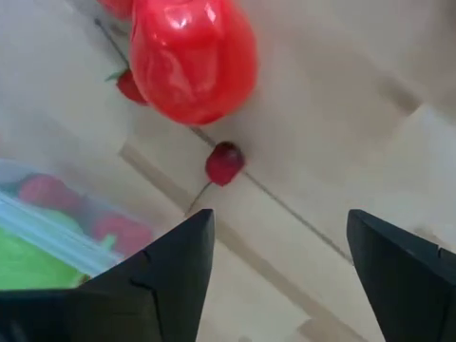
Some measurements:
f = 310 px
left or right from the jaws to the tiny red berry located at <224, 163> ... left
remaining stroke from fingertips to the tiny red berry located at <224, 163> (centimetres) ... 5.3
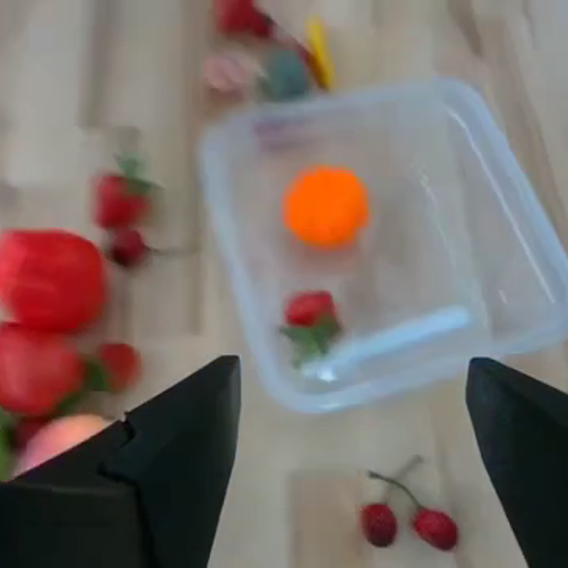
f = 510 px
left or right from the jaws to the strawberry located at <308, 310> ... left
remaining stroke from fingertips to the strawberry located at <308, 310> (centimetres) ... 16.6
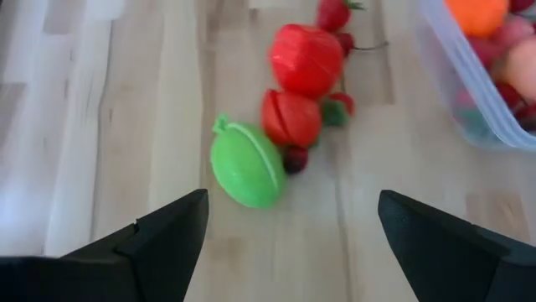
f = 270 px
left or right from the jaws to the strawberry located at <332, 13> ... right
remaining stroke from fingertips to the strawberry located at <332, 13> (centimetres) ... 17.3
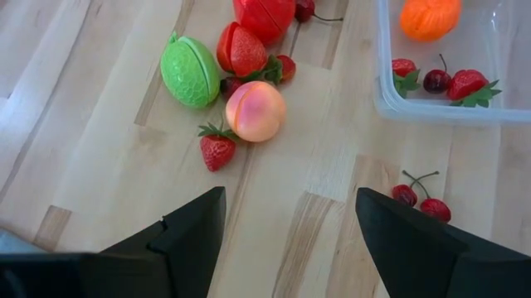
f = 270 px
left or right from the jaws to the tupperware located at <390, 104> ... right
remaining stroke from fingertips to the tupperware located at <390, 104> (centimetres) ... 11.2
